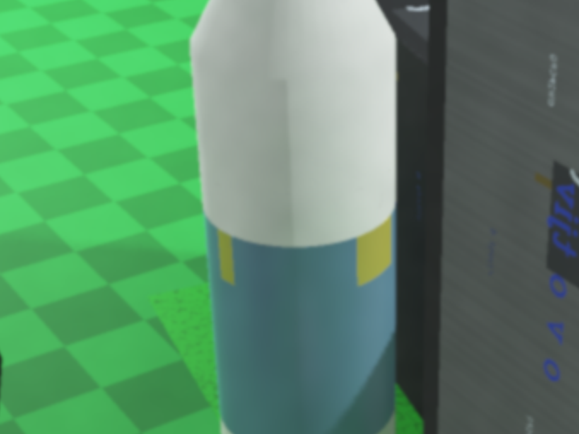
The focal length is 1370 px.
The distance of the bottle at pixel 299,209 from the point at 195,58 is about 76 mm.
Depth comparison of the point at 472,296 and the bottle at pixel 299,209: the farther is the bottle at pixel 299,209.
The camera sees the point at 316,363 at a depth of 625 mm.
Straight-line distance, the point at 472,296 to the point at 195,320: 461 mm.
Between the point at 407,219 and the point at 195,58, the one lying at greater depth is the point at 407,219.
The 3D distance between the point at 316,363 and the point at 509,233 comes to 270 mm.
